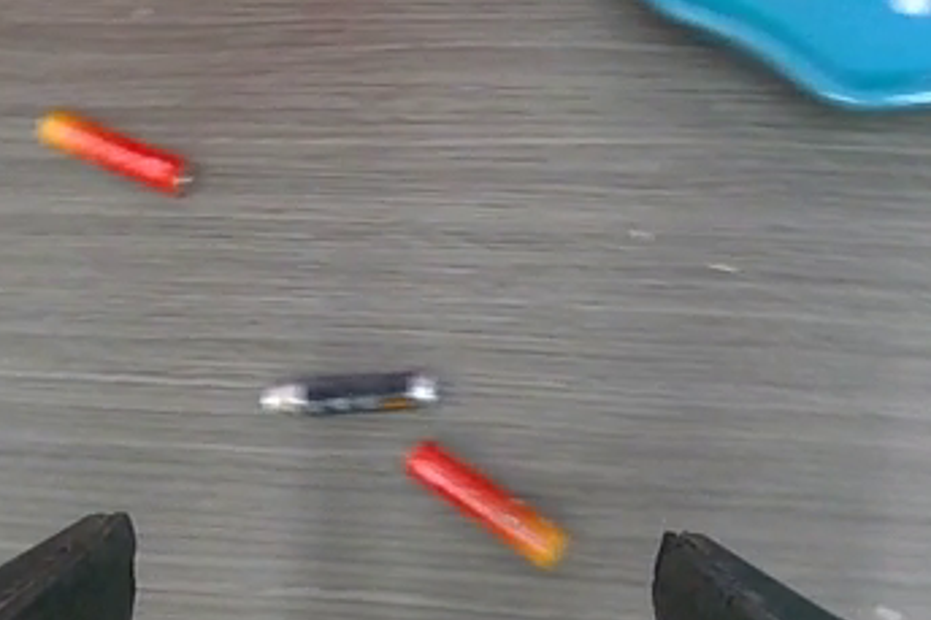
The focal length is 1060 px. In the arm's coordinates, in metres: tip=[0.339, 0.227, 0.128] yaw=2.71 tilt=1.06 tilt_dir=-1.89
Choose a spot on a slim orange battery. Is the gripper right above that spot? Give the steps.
Slim orange battery: pixel (469, 491)
Where the gripper would land: (485, 579)
Error right in the picture ≈ -0.002 m
Error up in the picture ≈ 0.020 m
Picture right, in the arm's axes = (cos(yaw), sin(yaw)) = (cos(2.71), sin(2.71)) = (-0.908, 0.418)
Picture up, in the arm's axes = (-sin(yaw), cos(yaw)) = (-0.418, -0.908)
Move = error right × picture right + error up × picture up = -0.002 × (-0.908, 0.418) + 0.020 × (-0.418, -0.908) = (-0.007, -0.019) m
Target = tip + move = (0.339, 0.227) + (-0.007, -0.019) = (0.332, 0.208) m
Length of the move = √((-0.007)² + (-0.019)²) = 0.02025 m
Lined up (within 0.02 m)? 0.02025 ≥ 0.02, so no
